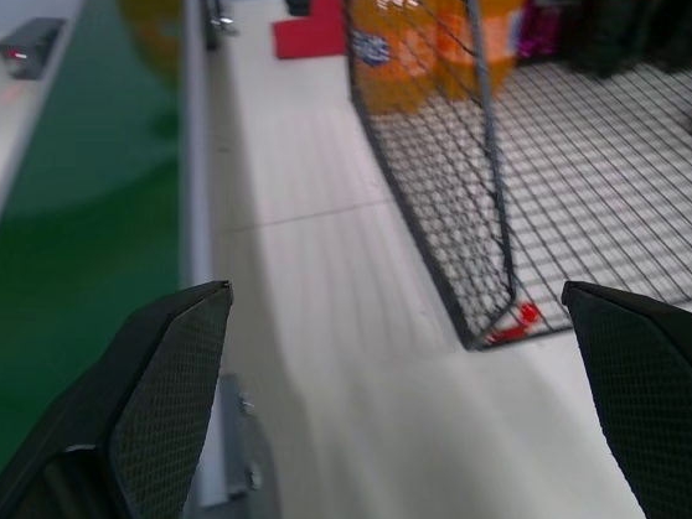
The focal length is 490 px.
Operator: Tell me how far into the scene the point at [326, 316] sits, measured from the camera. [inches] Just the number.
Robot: 10.1
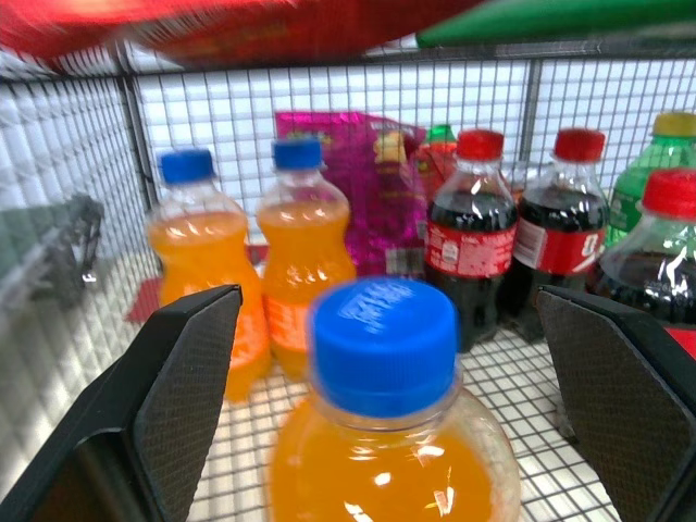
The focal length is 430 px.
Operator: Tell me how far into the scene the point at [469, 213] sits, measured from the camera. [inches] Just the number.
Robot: 11.4
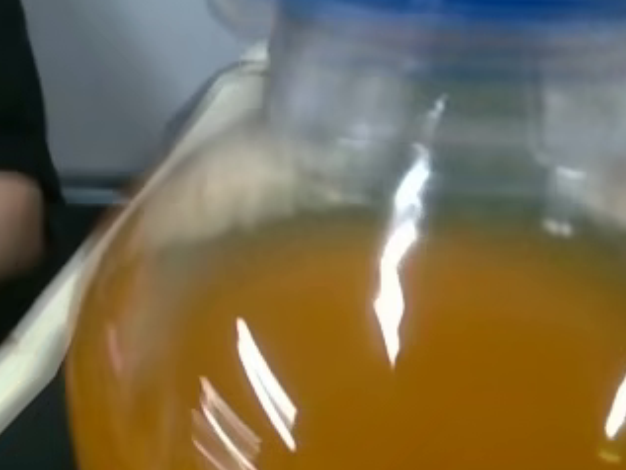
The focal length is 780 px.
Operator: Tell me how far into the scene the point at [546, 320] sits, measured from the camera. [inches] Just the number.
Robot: 2.5
